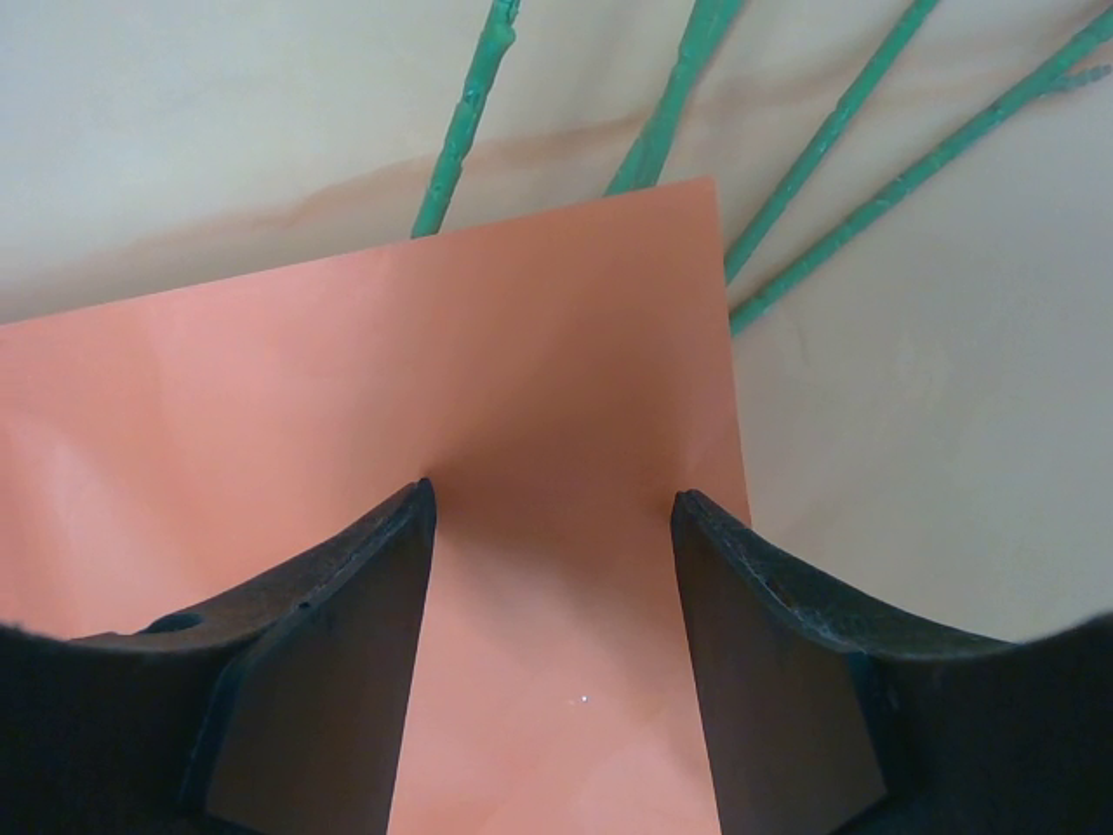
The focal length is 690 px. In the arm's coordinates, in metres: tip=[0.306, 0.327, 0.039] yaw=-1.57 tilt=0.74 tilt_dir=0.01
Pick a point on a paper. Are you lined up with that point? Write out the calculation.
Paper: pixel (348, 348)
Going straight down, the gripper lands at: (552, 491)
Offset right in the picture ≈ -0.047 m
Offset up in the picture ≈ 0.033 m
Picture right, in the arm's axes = (cos(yaw), sin(yaw)) = (cos(-1.57), sin(-1.57)) = (0.001, -1.000)
Picture up, in the arm's axes = (-sin(yaw), cos(yaw)) = (1.000, 0.001)
Move = offset right × picture right + offset up × picture up = -0.047 × (0.001, -1.000) + 0.033 × (1.000, 0.001) = (0.033, 0.047) m
Target = tip + move = (0.306, 0.327) + (0.033, 0.047) = (0.339, 0.374) m
Length of the move = √(0.033² + 0.047²) = 0.057 m
Lined up (within 0.02 m)? 0.057 ≥ 0.02, so no
